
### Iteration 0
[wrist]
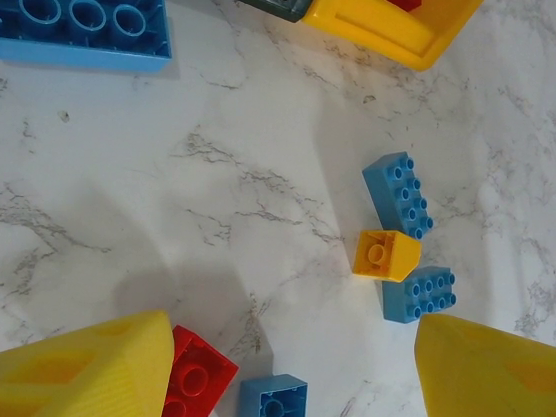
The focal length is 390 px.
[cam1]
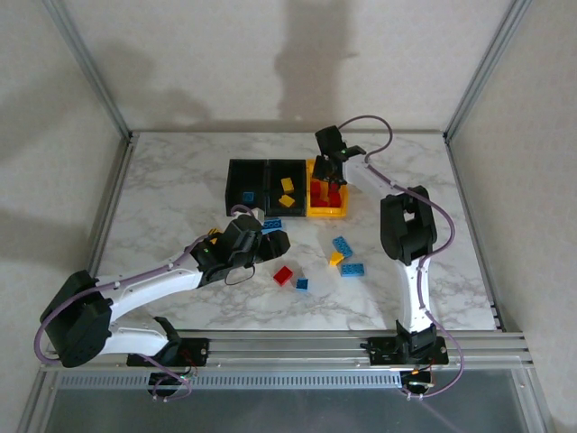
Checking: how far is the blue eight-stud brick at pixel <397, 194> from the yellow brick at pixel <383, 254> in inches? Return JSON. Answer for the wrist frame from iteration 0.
{"answer_in": 1.7}

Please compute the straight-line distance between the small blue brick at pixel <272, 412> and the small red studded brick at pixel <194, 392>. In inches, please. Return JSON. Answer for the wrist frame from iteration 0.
{"answer_in": 2.2}


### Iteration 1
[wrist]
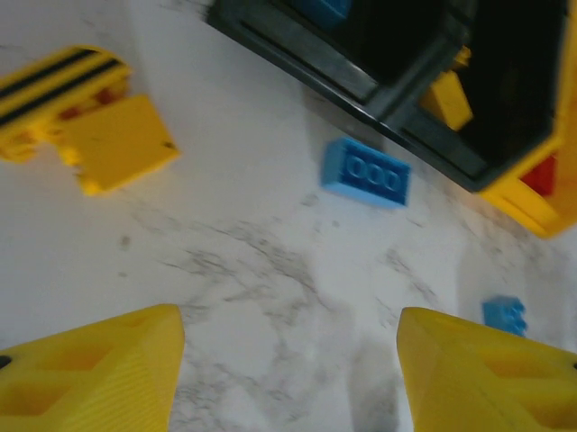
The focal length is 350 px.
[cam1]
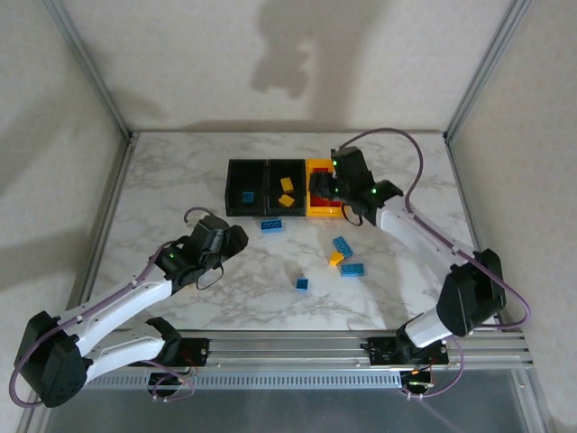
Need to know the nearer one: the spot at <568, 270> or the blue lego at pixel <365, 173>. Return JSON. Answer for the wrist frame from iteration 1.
{"answer": "blue lego at pixel <365, 173>"}

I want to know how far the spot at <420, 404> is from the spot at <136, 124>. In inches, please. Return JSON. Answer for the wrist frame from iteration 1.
{"answer_in": 5.8}

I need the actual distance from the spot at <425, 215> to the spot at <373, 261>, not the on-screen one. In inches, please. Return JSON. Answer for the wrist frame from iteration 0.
{"answer_in": 2.5}

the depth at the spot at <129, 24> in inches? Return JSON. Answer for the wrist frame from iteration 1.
{"answer_in": 7.3}

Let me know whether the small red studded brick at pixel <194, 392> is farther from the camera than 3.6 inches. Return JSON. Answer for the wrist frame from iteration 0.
{"answer": true}

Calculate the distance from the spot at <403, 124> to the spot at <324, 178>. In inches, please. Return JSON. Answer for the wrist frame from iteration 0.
{"answer_in": 3.9}

